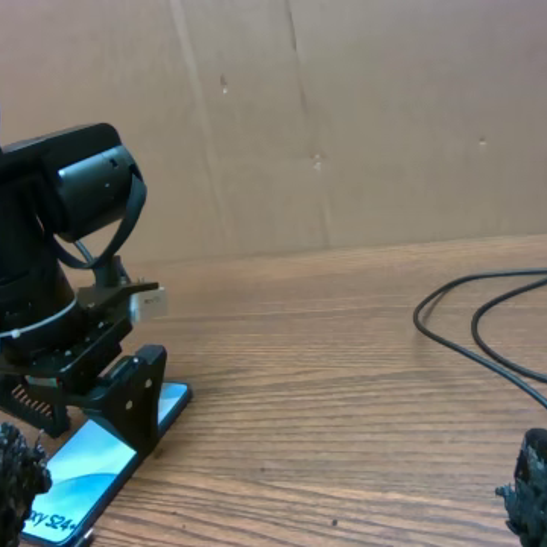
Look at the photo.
In the plane perpendicular to the gripper's axis, the tool must move to align with the phone by 14.0 cm to the left and 21.0 cm down.
Along where the gripper points, the separation between its tips and the phone is 19.9 cm.
